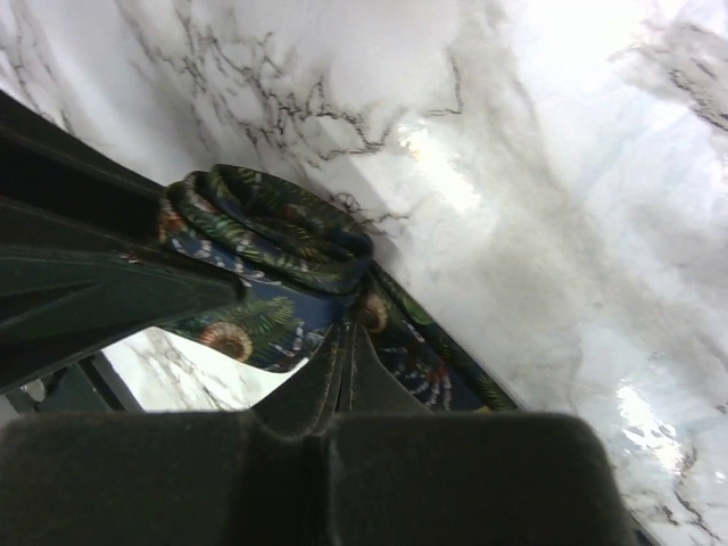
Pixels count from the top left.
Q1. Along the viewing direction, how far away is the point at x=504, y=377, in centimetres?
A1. Estimated at 14.8 cm.

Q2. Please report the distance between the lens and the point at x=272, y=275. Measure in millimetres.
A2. Maybe 130 mm.

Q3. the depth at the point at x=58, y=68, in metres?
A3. It's about 0.204 m away.

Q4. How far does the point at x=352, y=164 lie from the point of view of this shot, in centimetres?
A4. I'd estimate 14.9 cm.

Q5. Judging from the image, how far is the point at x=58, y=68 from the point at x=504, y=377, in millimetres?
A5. 235 mm or so.

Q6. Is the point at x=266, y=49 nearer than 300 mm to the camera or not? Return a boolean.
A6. True

